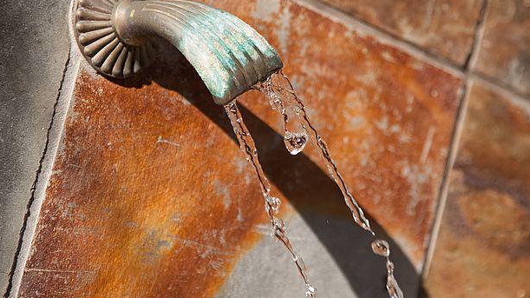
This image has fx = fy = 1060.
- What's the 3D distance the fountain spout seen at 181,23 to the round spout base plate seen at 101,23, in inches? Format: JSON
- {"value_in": 3.1}
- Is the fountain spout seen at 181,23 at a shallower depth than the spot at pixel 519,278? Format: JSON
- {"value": true}
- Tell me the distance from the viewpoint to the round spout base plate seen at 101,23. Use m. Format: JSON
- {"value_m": 0.681}
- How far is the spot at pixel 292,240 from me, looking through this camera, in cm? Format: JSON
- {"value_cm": 76.7}
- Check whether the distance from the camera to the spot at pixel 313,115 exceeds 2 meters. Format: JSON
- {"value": false}
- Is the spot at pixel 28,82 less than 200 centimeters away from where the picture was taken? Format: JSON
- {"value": true}
